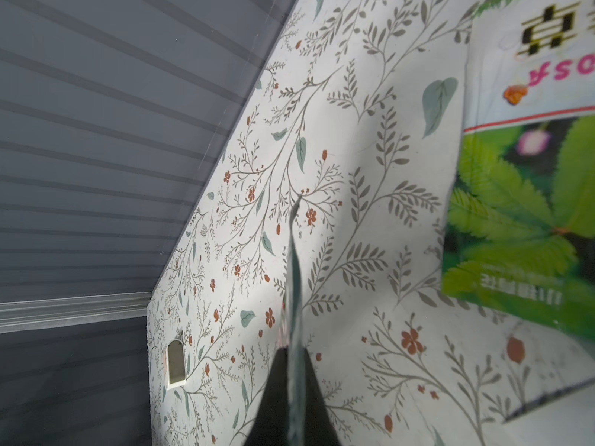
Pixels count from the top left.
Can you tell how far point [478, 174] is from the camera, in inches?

5.1 inches

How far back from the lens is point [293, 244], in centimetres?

23.9 centimetres

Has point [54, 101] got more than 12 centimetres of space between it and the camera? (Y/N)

Y

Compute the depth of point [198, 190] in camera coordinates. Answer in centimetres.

47.2 centimetres

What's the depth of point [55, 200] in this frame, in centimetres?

38.6 centimetres

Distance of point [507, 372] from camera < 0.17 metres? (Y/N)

Y

